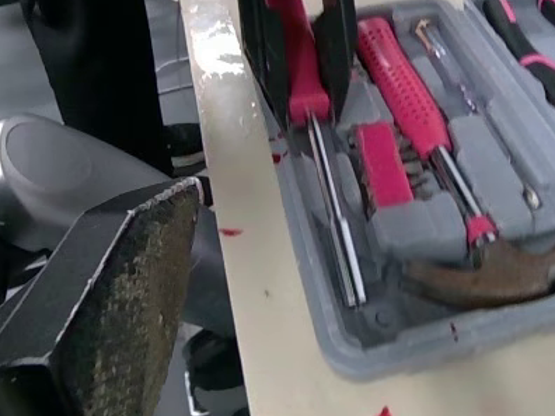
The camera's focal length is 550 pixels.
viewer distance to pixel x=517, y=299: 19 cm
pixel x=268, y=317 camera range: 21 cm
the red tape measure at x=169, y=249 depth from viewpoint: not in view
